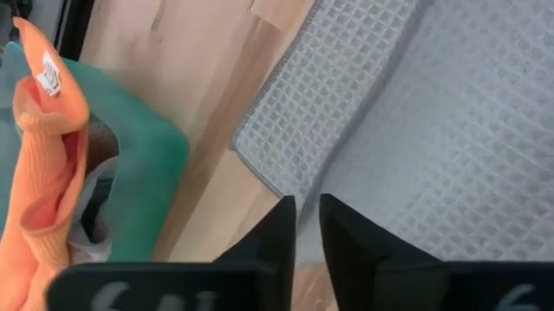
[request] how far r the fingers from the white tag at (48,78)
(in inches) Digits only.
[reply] 8.2
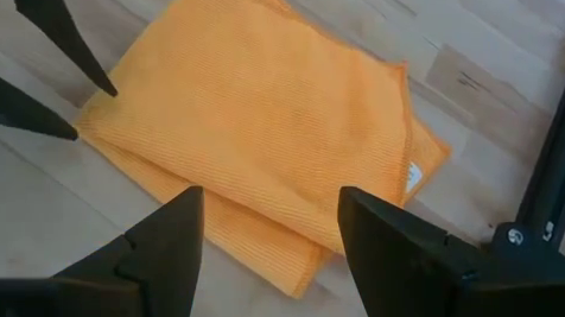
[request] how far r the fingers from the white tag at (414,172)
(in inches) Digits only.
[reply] 8.1
